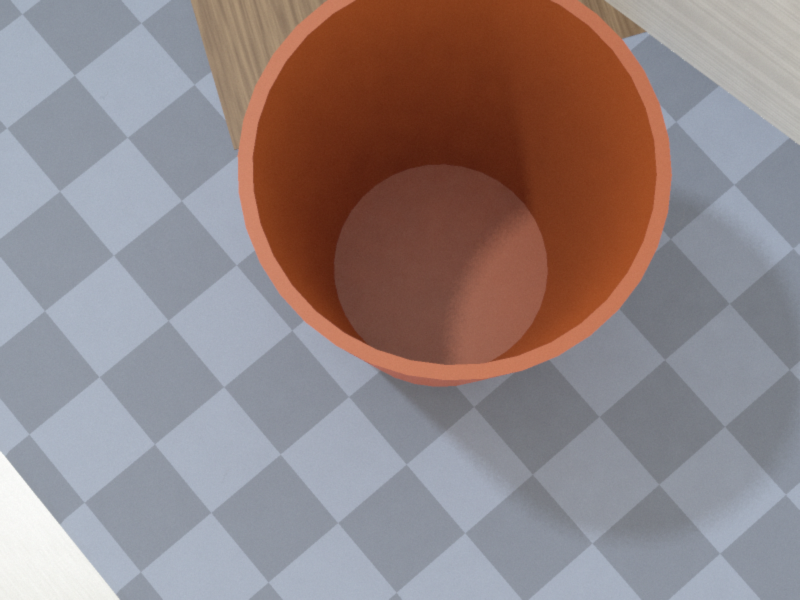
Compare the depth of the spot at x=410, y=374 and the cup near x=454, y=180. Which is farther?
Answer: cup near x=454, y=180
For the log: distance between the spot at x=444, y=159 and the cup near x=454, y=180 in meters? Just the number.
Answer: 0.006
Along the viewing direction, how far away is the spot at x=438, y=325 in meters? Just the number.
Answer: 0.408
